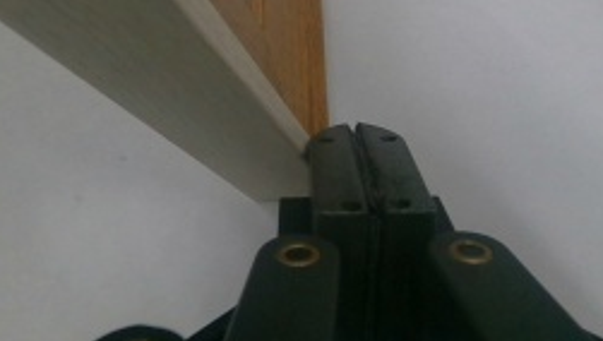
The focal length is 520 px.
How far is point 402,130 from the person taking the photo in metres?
0.127

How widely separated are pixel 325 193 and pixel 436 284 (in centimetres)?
2.0

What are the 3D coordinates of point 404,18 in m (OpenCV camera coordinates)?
(0.028, -0.041, 0.138)

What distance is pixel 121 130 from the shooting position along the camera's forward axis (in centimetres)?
12.6

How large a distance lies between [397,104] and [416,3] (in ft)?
0.104

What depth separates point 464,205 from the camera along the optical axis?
0.400 feet

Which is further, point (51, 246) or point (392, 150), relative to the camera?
point (51, 246)

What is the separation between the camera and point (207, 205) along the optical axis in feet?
0.395

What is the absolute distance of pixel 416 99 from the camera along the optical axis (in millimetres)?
130

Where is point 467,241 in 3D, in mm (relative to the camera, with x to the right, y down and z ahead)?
(23, 10, 72)

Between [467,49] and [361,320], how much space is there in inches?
3.39

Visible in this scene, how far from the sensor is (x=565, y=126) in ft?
0.424

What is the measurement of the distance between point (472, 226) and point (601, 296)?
3.1 cm

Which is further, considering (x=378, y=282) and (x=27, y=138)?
(x=27, y=138)

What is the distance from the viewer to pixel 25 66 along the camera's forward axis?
0.428 feet

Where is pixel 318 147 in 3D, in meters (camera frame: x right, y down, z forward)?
(0.003, -0.004, 0.089)

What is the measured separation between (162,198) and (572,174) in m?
0.098

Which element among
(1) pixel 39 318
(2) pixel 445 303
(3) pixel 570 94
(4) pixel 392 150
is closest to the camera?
(2) pixel 445 303

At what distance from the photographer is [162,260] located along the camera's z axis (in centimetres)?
11.6

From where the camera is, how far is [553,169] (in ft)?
0.411

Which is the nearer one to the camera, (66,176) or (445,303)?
(445,303)

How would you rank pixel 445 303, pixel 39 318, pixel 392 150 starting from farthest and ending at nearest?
pixel 39 318, pixel 392 150, pixel 445 303

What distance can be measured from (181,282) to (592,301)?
90 millimetres
